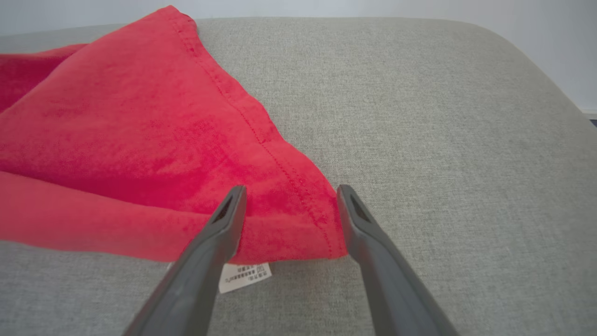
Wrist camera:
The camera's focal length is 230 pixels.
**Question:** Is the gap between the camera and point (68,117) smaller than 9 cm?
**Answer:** no

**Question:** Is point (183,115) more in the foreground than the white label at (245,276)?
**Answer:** no

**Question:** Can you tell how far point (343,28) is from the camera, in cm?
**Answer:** approx. 25.3 cm

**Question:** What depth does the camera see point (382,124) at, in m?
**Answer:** approx. 0.161 m

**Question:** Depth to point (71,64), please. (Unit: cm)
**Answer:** approx. 13.4 cm

